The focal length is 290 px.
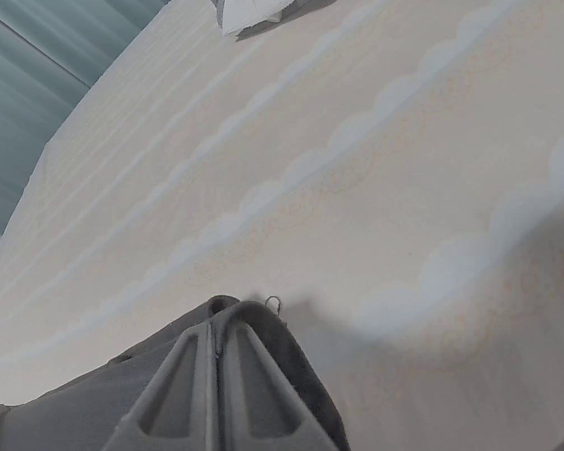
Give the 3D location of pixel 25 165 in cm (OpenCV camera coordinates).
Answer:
(-160.6, -32.9, 135.5)

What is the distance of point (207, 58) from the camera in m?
0.28

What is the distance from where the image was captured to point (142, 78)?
1.395 ft

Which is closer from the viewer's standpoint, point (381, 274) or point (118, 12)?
point (381, 274)

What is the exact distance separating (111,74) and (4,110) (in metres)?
1.00

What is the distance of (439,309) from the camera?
0.09 metres

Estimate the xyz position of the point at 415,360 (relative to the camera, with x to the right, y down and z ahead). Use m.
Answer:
(0.042, 0.042, 0.088)

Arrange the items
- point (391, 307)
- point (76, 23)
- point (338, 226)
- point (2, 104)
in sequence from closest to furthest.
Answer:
point (391, 307) < point (338, 226) < point (76, 23) < point (2, 104)

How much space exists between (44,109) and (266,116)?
5.539 ft

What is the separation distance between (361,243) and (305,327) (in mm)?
38

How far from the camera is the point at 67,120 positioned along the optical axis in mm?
961

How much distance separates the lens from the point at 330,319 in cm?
10.8

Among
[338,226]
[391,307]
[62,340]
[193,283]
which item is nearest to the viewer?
[391,307]

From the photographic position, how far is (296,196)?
0.455ft

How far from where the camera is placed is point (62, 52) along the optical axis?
3.213 ft

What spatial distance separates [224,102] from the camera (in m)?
0.21

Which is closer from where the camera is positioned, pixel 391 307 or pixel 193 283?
pixel 391 307

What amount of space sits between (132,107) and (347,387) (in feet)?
1.43

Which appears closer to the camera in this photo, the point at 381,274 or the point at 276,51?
the point at 381,274

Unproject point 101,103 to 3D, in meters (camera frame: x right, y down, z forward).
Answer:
(-0.441, -0.297, 0.584)

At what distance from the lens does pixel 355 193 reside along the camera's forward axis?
0.12m

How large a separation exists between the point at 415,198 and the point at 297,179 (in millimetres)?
56

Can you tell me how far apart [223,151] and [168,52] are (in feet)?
1.17
